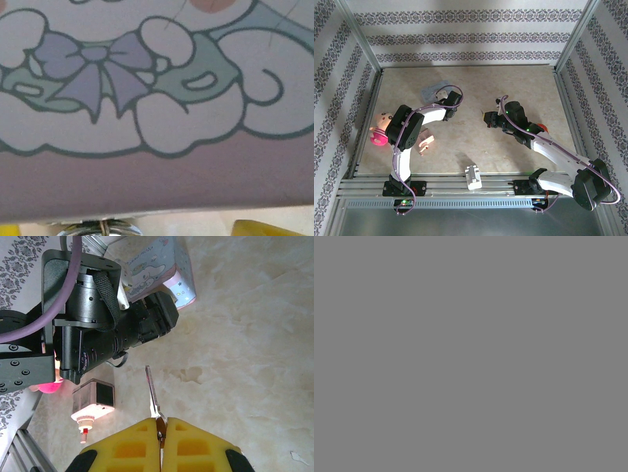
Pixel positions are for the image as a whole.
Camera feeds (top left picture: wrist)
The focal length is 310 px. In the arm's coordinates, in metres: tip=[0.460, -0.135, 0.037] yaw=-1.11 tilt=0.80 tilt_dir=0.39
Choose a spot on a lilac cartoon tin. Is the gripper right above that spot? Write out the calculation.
Lilac cartoon tin: pixel (113, 72)
Going straight down, the gripper lands at: (125, 234)
Offset right in the image ≈ -0.006 m
Offset up in the image ≈ 0.026 m
Image right, in the arm's axes = (cos(yaw), sin(yaw)) = (cos(-1.11), sin(-1.11)) = (0.445, -0.896)
Image up, in the arm's axes = (-sin(yaw), cos(yaw)) = (0.896, 0.445)
Move = offset right × image right + offset up × image up = -0.006 × (0.445, -0.896) + 0.026 × (0.896, 0.445) = (0.021, 0.017) m
New position = tip + move = (0.460, -0.135) + (0.021, 0.017) = (0.481, -0.118) m
Length of the move = √(0.021² + 0.017²) = 0.027 m
Lined up (within 0.02 m)? 0.027 ≥ 0.02, so no
